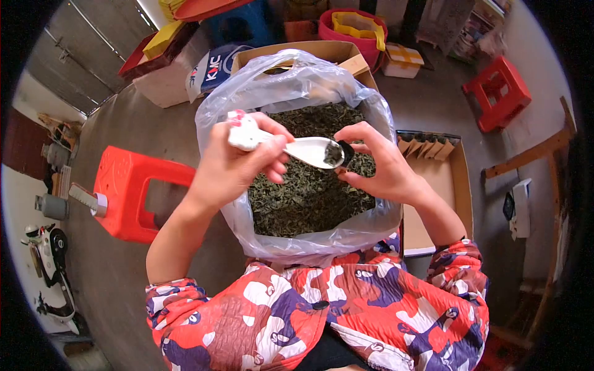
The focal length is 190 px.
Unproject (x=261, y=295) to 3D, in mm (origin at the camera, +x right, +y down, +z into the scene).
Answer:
(-39, 146, 205)

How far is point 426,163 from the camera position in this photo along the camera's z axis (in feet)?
1.915

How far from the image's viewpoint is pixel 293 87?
0.265 m

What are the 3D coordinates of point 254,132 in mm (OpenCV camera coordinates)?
(-36, -44, 172)

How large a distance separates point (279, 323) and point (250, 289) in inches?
2.35

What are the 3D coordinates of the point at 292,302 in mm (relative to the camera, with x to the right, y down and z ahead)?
(-1, 144, 189)

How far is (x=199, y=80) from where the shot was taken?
634 millimetres

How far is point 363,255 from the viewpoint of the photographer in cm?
32.5

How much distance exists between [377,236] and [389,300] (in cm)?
11.1

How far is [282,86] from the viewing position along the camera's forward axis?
0.255 meters

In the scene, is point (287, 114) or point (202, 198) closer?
point (202, 198)

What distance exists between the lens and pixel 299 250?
27.9 centimetres

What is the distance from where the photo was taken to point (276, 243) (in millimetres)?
279

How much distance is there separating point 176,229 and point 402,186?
284 millimetres

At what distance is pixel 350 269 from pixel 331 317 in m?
0.099

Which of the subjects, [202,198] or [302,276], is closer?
[202,198]

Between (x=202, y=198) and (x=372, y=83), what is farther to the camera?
(x=372, y=83)

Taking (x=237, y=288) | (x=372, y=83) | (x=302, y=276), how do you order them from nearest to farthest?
1. (x=237, y=288)
2. (x=302, y=276)
3. (x=372, y=83)

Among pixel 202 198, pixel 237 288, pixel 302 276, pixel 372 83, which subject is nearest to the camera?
pixel 202 198

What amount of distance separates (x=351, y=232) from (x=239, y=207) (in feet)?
0.592

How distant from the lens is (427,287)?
164 millimetres

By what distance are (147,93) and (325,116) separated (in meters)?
1.601

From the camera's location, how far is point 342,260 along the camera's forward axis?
0.334 m
